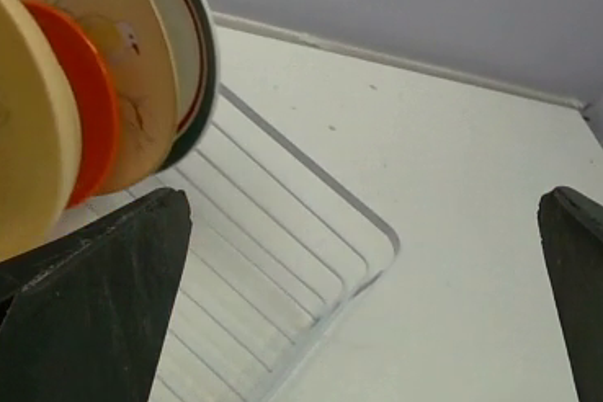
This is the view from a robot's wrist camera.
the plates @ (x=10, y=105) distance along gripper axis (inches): 6
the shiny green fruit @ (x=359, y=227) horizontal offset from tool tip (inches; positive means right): Not in frame
